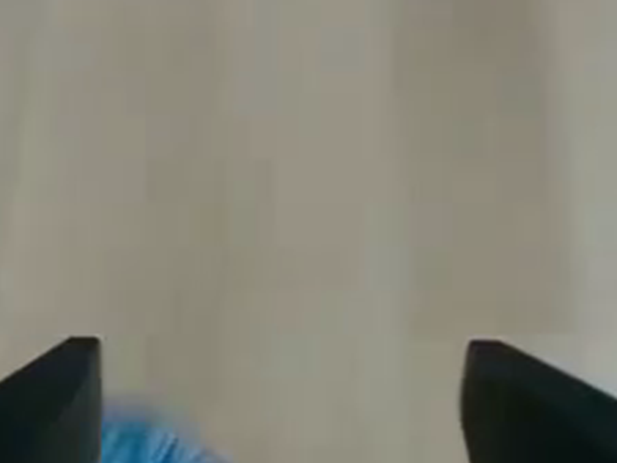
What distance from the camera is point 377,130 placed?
0.24 meters

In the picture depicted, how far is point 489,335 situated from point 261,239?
61 mm

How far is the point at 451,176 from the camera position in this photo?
23.9cm

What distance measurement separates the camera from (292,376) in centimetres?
20.4

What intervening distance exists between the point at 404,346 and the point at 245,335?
0.04 m

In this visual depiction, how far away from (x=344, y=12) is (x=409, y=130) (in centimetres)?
3.9

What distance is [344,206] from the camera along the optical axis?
22.5cm

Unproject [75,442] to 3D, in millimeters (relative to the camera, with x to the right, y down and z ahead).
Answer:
(-24, 21, 88)

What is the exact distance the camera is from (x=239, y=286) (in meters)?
0.21

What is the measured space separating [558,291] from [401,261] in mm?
42

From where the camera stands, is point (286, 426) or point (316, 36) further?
point (316, 36)

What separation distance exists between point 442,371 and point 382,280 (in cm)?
2.6

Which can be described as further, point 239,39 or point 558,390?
point 239,39

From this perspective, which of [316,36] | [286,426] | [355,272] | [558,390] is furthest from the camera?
[316,36]

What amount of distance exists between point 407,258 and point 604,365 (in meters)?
0.06

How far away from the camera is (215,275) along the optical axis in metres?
0.21

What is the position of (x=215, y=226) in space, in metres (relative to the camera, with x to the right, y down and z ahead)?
(-0.023, -0.001, 0.212)

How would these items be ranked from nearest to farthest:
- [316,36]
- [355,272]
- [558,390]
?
[558,390] < [355,272] < [316,36]

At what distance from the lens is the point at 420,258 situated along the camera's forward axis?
22.7 cm

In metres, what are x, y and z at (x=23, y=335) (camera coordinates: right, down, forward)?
(-0.062, 0.023, 0.188)

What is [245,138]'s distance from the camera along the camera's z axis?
8.84 inches

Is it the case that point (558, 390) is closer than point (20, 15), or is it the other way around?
point (558, 390)

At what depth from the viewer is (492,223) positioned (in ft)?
0.78
